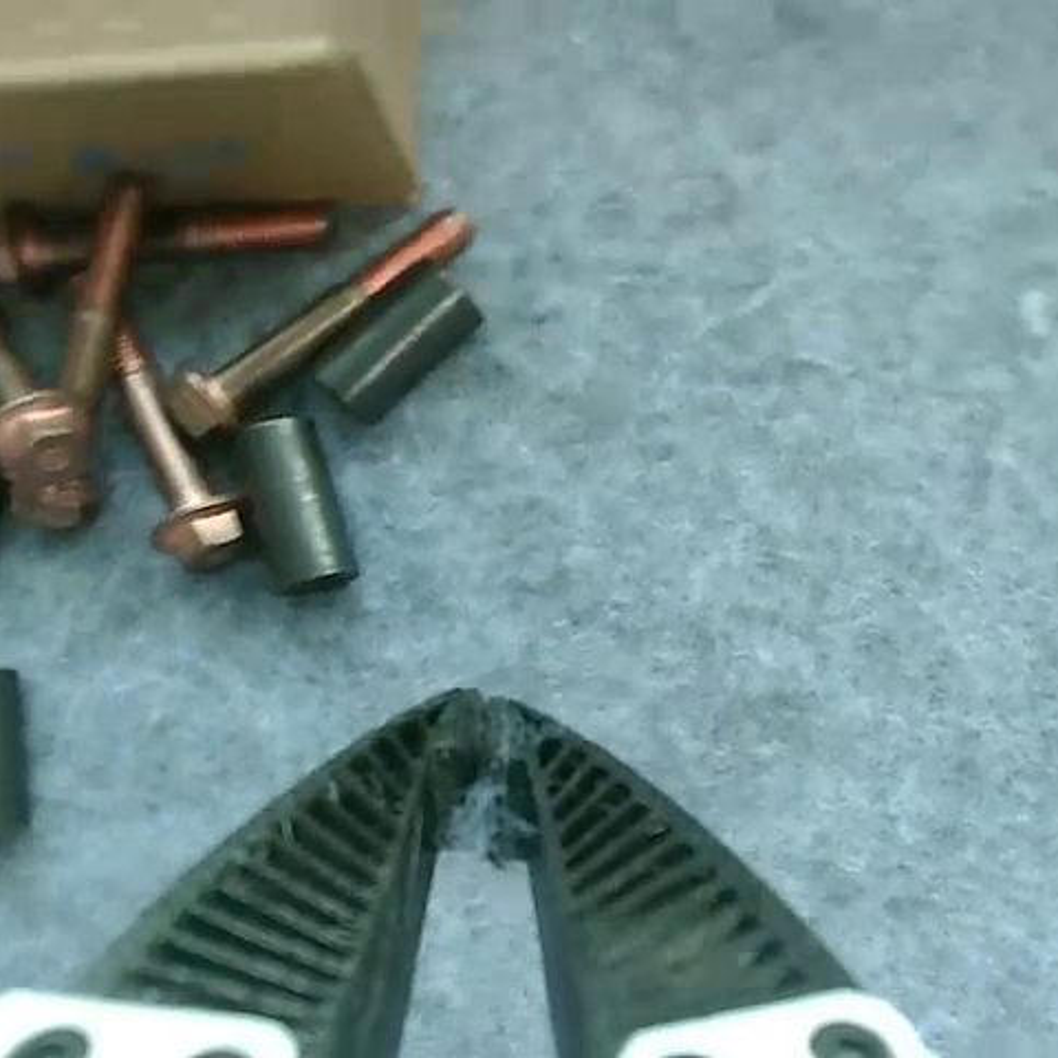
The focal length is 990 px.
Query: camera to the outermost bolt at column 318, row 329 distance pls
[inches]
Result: 8.2 inches.
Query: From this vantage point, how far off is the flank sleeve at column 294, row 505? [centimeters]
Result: 19.9 centimeters.
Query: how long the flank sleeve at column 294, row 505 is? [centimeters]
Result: 3.6 centimeters.
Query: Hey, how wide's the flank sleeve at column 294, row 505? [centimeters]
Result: 1.8 centimeters.
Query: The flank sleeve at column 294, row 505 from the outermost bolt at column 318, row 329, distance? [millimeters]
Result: 39 millimeters.
